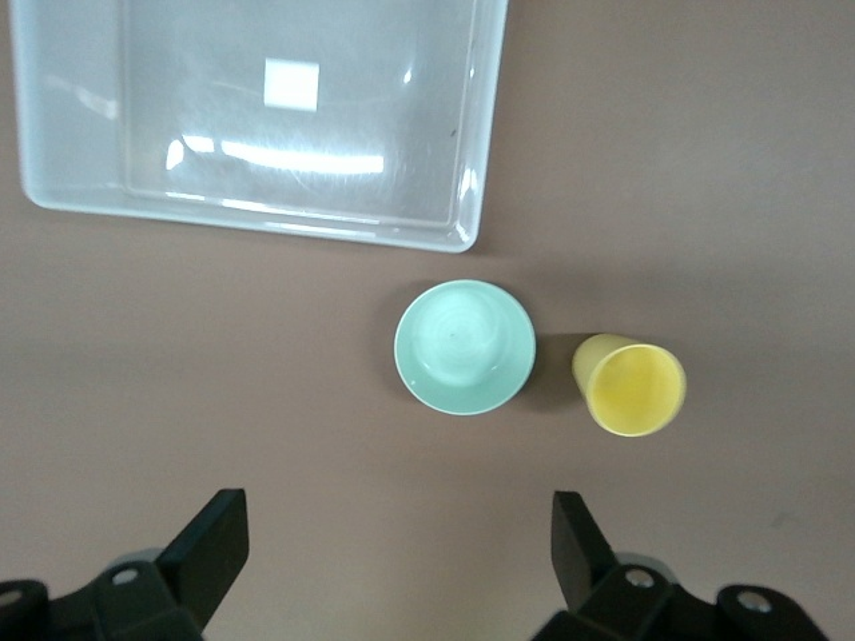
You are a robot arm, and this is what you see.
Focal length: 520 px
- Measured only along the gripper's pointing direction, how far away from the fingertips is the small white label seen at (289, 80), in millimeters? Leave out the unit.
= 290
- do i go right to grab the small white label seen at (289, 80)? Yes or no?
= no
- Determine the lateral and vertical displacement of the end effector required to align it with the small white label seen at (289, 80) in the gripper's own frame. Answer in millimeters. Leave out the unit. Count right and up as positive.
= -110, 244
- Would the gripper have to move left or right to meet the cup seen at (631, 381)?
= right
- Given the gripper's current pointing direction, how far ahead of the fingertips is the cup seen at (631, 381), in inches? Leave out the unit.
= 12.0
